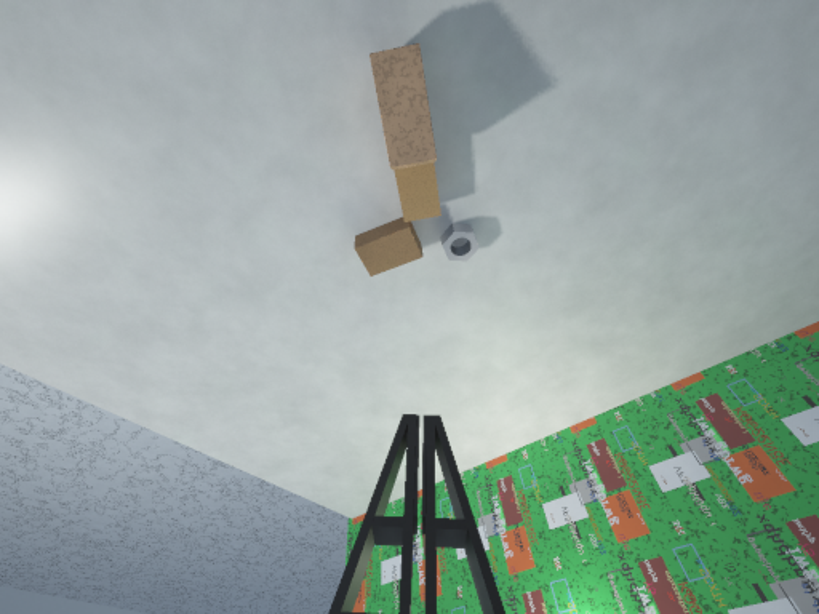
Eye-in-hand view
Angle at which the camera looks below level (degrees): 50°
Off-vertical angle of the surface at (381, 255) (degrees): 90°
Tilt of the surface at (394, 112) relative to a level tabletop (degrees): 23°
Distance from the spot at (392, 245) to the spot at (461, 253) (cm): 8.6 cm
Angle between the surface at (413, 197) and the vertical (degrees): 90°
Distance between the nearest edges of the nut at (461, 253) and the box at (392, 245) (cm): 2.4 cm
